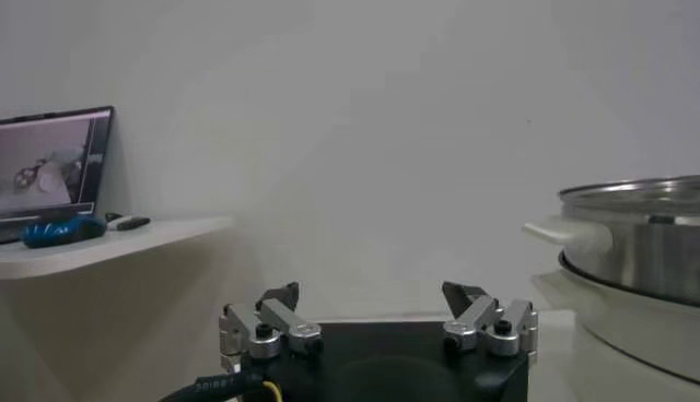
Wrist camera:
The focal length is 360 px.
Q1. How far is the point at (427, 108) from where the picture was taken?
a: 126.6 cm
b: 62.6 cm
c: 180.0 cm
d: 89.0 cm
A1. b

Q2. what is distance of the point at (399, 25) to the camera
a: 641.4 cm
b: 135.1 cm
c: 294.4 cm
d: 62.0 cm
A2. d

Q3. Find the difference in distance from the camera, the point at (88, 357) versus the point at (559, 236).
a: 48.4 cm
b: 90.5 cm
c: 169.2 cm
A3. a

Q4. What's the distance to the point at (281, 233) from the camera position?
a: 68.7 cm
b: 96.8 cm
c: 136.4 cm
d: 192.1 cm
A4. a

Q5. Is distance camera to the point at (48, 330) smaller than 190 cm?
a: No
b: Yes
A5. b

